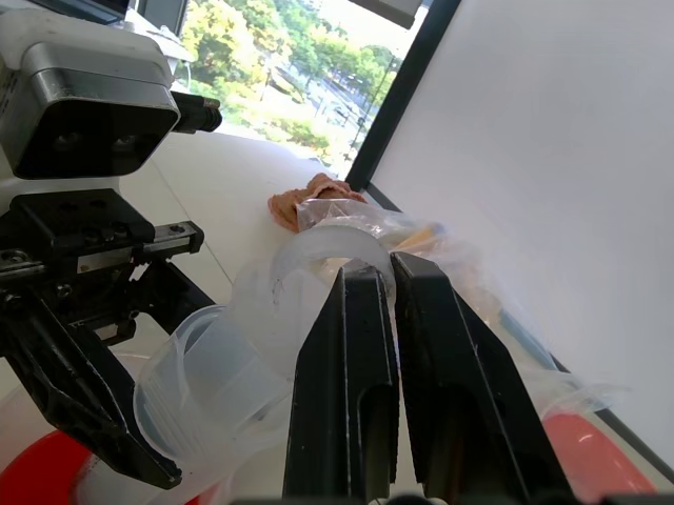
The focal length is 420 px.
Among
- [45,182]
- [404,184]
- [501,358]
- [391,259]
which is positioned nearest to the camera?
[501,358]

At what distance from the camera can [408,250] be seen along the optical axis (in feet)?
1.750

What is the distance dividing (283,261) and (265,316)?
0.055 ft

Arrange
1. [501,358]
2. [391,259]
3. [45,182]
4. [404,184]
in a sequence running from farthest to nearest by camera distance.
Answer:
[404,184], [45,182], [391,259], [501,358]

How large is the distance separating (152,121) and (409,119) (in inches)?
32.46

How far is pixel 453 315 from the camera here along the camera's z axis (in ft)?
0.229

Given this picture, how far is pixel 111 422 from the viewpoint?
0.112m

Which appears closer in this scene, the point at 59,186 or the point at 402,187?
the point at 59,186

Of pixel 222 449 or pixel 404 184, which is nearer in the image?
pixel 222 449

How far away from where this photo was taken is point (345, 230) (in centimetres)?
9.8

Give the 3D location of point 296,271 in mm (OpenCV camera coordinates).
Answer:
(-9, 5, 109)

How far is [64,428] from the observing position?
0.117m

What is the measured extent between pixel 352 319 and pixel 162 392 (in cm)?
7.0

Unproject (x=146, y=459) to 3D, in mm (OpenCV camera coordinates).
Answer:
(-49, 56, 111)

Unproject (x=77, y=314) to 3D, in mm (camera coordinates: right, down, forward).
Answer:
(-88, 22, 145)

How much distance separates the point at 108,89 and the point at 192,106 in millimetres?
42

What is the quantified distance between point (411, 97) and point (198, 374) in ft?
2.864

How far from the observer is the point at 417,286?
7.7 centimetres

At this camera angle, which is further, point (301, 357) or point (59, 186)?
point (59, 186)

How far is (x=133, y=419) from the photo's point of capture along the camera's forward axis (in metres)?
0.114

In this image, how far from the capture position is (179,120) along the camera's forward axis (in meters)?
0.149

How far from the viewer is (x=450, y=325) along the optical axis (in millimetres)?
68

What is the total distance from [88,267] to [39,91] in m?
0.059
